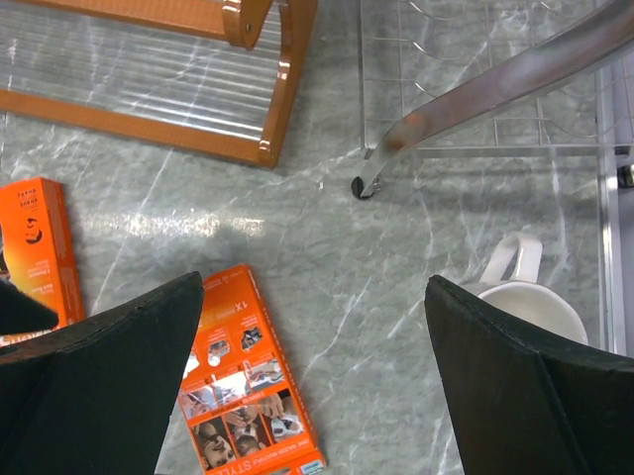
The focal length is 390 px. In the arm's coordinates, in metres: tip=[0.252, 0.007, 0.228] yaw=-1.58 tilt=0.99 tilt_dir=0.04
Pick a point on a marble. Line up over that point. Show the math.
Marble: at (344, 264)
Where the gripper would land: (339, 282)
Error right in the image: about 0.005 m
Error up in the image: about 0.017 m
Image right, in the arm's axes = (cos(yaw), sin(yaw)) = (cos(-1.58), sin(-1.58)) = (-0.009, -1.000)
Image up, in the arm's axes = (-sin(yaw), cos(yaw)) = (1.000, -0.009)
Move = error right * image right + error up * image up = 0.005 * (-0.009, -1.000) + 0.017 * (1.000, -0.009) = (0.017, -0.005) m
Target = tip + move = (0.252, 0.007) + (0.017, -0.005) = (0.269, 0.002) m
Distance to move = sqrt(0.017^2 + (-0.005)^2) = 0.018 m
Lined up before moving (within 0.02 m)? 0.018 < 0.02, so yes
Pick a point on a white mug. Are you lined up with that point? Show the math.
White mug: at (518, 296)
Where the gripper would land: (339, 282)
Error right in the image: about 0.125 m
Error up in the image: about -0.009 m
Image right, in the arm's axes = (cos(yaw), sin(yaw)) = (cos(-1.58), sin(-1.58)) = (-0.009, -1.000)
Image up, in the arm's axes = (-sin(yaw), cos(yaw)) = (1.000, -0.009)
Move = error right * image right + error up * image up = 0.125 * (-0.009, -1.000) + (-0.009) * (1.000, -0.009) = (-0.010, -0.125) m
Target = tip + move = (0.252, 0.007) + (-0.010, -0.125) = (0.242, -0.118) m
Distance to move = sqrt((-0.010)^2 + (-0.125)^2) = 0.125 m
Lined up (within 0.02 m)? 0.125 >= 0.02, so no
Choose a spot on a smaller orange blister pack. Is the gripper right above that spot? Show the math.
Smaller orange blister pack: at (250, 425)
Where the gripper would land: (339, 282)
Error right in the image: about -0.077 m
Error up in the image: about -0.123 m
Image right, in the arm's axes = (cos(yaw), sin(yaw)) = (cos(-1.58), sin(-1.58)) = (-0.009, -1.000)
Image up, in the arm's axes = (-sin(yaw), cos(yaw)) = (1.000, -0.009)
Move = error right * image right + error up * image up = -0.077 * (-0.009, -1.000) + (-0.123) * (1.000, -0.009) = (-0.122, 0.078) m
Target = tip + move = (0.252, 0.007) + (-0.122, 0.078) = (0.130, 0.085) m
Distance to move = sqrt((-0.122)^2 + 0.078^2) = 0.145 m
Lined up (within 0.02 m)? 0.145 >= 0.02, so no
